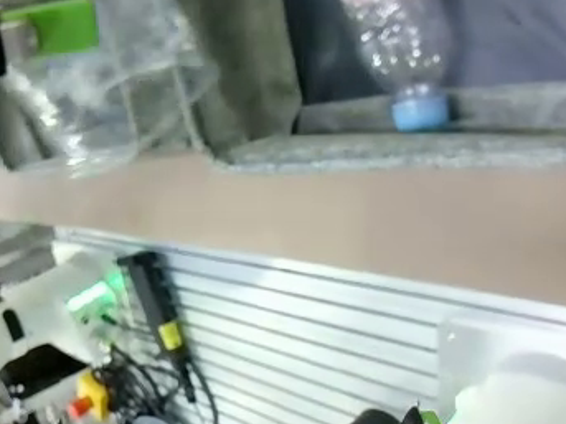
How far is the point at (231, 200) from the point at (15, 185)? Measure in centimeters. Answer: 47.6 cm
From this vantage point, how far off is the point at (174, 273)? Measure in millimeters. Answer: 891 mm
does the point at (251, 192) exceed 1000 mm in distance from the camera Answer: no
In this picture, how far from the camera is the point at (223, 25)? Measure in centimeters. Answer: 41.9 cm
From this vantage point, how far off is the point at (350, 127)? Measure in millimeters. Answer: 404 mm
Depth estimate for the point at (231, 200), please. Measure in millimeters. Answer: 527 mm
